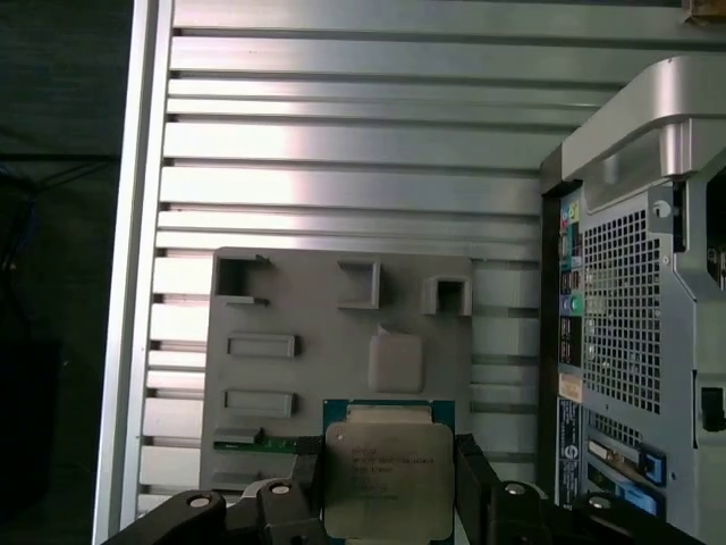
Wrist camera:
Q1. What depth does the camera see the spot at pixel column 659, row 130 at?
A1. 9.0 inches

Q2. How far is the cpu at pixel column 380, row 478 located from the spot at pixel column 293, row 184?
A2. 11.4 inches

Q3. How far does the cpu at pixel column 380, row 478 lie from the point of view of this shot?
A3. 5.8 inches

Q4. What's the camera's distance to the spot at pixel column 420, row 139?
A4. 15.3 inches

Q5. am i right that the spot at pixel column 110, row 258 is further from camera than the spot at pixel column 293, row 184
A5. yes

